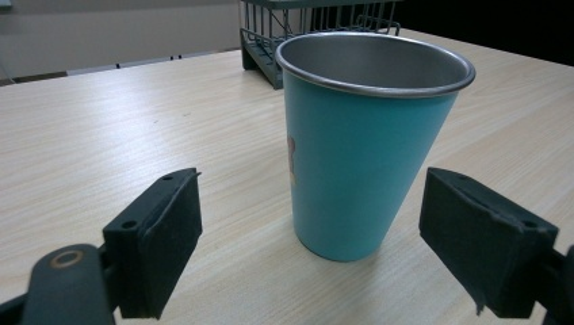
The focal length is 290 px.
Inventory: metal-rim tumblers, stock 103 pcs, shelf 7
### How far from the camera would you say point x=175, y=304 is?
6.0 inches

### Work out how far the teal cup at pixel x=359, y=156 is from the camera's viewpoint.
4.7 inches

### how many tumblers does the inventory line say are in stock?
103 pcs

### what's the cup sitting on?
The cup is on a light wood-grain table.

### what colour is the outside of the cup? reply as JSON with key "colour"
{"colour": "teal"}

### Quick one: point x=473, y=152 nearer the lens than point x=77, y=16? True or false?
true

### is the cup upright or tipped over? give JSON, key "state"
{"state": "upright"}

